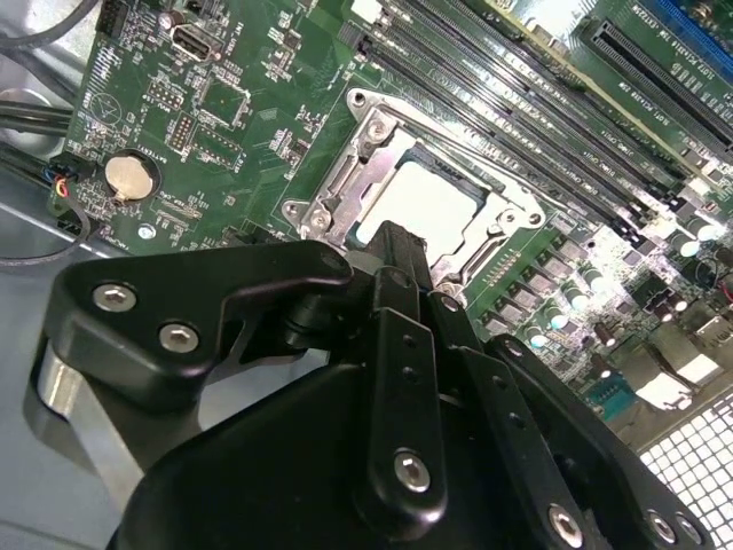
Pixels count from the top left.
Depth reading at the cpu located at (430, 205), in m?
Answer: 0.197m
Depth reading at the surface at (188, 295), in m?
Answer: 0.080m
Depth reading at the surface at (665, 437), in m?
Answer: 0.227m
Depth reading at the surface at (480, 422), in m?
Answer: 0.084m
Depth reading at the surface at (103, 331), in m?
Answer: 0.065m
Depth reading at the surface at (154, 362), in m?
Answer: 0.065m
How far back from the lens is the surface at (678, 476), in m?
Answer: 0.213m
